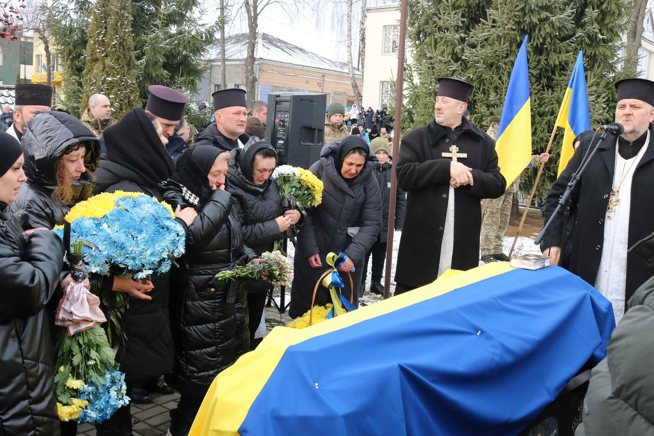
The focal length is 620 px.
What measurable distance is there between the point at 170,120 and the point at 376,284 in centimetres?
400

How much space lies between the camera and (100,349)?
9.08 feet

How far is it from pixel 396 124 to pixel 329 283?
122 inches

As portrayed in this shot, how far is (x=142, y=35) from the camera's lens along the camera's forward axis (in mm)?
15975

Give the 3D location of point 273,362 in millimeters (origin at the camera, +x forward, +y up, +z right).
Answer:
(2138, -502, -186)

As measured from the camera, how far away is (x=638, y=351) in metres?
1.52

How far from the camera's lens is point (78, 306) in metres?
2.58

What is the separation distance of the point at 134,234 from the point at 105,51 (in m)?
12.6

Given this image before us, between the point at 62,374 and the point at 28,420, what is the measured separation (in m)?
0.35

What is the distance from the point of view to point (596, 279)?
14.0 feet

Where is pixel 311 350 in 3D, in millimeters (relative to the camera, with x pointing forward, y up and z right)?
(2130, -459, -56)

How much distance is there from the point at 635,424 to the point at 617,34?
1148 centimetres

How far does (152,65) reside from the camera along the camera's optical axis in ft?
51.8

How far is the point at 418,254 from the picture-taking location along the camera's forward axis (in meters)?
4.96

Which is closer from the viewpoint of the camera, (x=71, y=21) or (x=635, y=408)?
(x=635, y=408)

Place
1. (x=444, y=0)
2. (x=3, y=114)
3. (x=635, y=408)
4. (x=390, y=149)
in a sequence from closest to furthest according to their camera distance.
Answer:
(x=635, y=408)
(x=390, y=149)
(x=444, y=0)
(x=3, y=114)

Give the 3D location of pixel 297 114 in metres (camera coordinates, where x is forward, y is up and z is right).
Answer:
(10.19, 1.69, -0.49)

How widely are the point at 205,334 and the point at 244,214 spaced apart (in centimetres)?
98

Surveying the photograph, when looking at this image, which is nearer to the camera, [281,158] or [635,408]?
[635,408]

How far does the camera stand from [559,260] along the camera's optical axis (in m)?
4.54

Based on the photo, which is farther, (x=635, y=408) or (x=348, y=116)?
(x=348, y=116)

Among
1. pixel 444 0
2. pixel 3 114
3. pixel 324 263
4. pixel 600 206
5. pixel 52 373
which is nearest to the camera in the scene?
pixel 52 373

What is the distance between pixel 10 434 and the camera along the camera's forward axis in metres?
2.27
